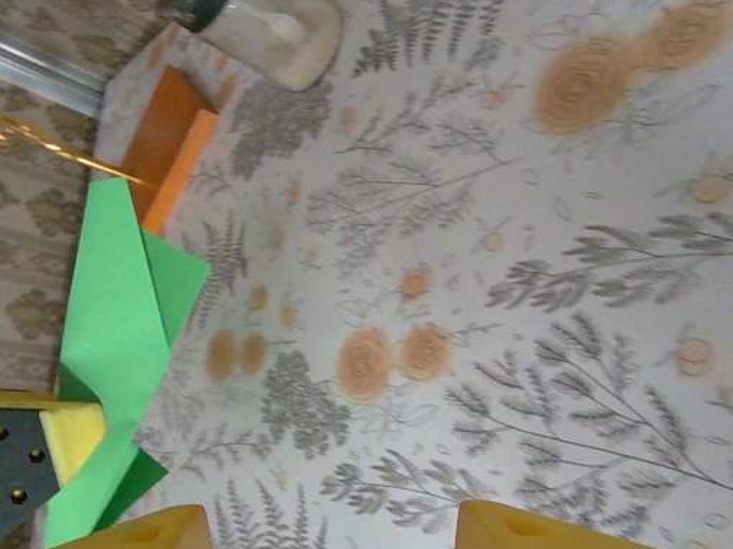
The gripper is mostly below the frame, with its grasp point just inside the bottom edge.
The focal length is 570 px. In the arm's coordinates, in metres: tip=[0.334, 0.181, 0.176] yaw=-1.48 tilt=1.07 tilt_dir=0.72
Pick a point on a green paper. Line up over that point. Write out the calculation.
Green paper: pixel (138, 286)
Going straight down, the gripper lands at: (666, 518)
Offset right in the image ≈ -0.169 m
Offset up in the image ≈ 0.108 m
Image right, in the arm's axes = (cos(yaw), sin(yaw)) = (cos(-1.48), sin(-1.48)) = (0.091, -0.996)
Image up, in the arm's axes = (-sin(yaw), cos(yaw)) = (0.996, 0.091)
Move = offset right × image right + offset up × image up = -0.169 × (0.091, -0.996) + 0.108 × (0.996, 0.091) = (0.092, 0.178) m
New position = tip + move = (0.334, 0.181) + (0.092, 0.178) = (0.426, 0.359) m
Length of the move = √(0.092² + 0.178²) = 0.200 m
Lined up to begin with (within 0.02 m)? 0.200 ≥ 0.02, so no
